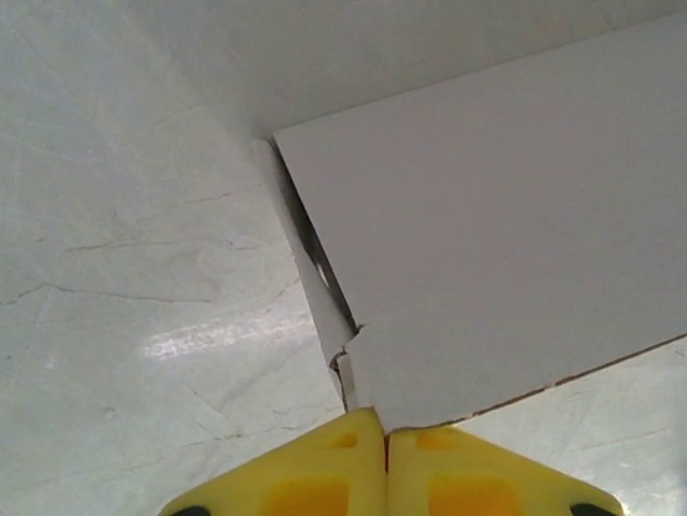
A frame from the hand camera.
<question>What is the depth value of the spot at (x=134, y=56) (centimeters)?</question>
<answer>19.6</answer>
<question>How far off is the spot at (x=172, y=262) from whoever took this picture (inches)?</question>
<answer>8.9</answer>
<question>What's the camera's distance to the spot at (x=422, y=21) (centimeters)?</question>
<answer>21.0</answer>
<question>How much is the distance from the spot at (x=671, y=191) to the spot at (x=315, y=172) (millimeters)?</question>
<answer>94</answer>
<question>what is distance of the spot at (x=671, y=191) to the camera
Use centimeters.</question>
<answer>11.7</answer>
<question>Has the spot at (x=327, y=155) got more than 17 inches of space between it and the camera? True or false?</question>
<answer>False</answer>
